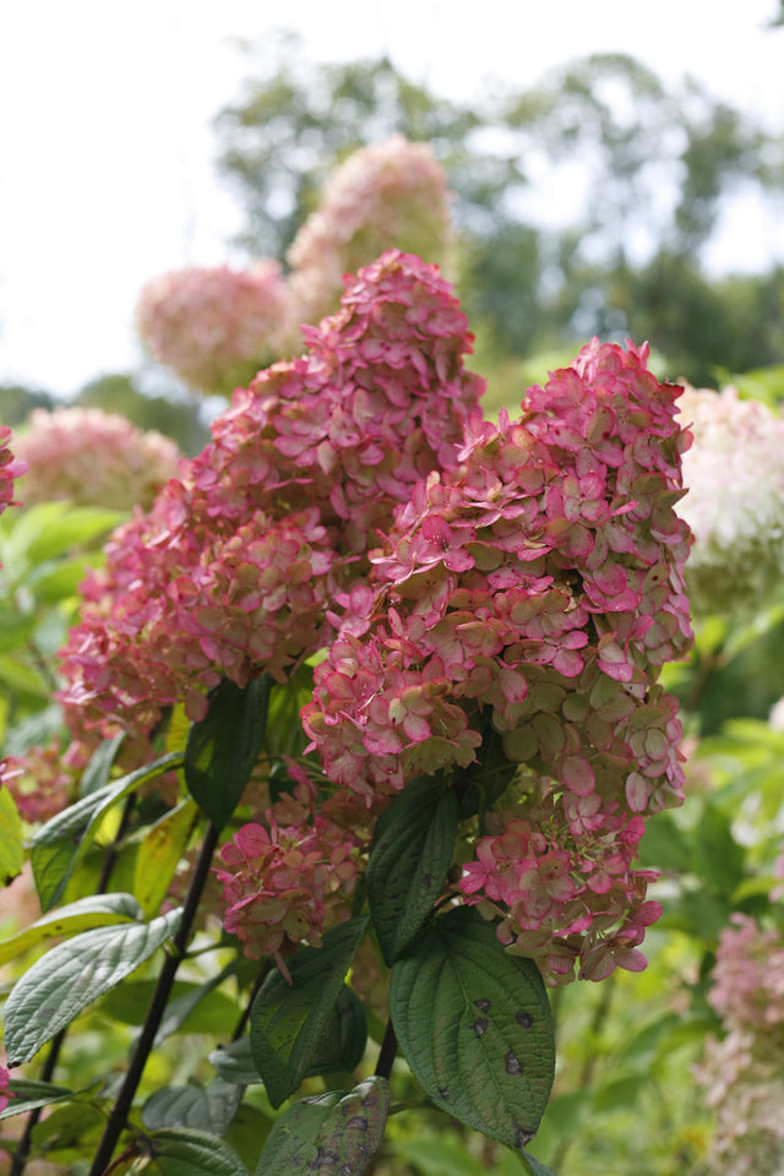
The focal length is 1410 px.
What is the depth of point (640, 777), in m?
0.55
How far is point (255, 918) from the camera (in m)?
0.56
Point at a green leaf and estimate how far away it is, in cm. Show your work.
Location: (475, 1027)
Endpoints: (434, 921), (522, 1147)
Span in pixels = sqrt((522 - 434)**2 + (1147 - 921)**2) = 243 px
Real span ~ 9.0 cm
Depth = focal length * real span / span in pixels = 1410 * 9.0 / 243 = 52.2 cm
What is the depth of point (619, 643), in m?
0.53
